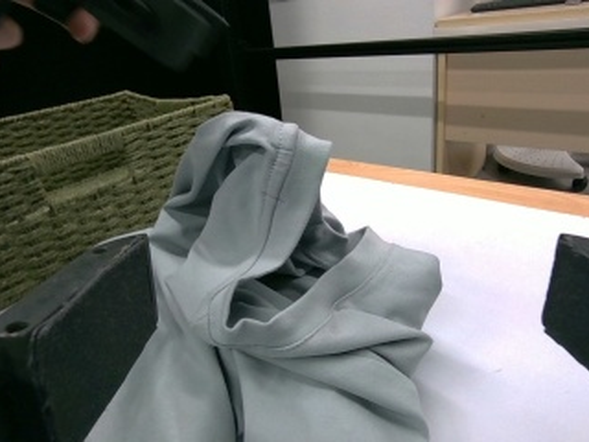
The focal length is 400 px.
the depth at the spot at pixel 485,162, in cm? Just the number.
193.2
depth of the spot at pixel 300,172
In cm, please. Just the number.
20.6
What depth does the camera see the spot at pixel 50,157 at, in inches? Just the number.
14.2
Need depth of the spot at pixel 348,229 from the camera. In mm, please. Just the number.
398
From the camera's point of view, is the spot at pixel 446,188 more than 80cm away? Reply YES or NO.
NO
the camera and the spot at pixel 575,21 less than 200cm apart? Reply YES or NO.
YES
